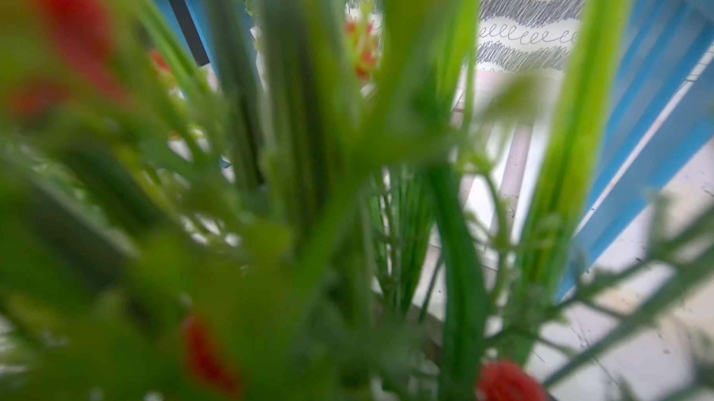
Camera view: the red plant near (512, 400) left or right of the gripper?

Looks like right.

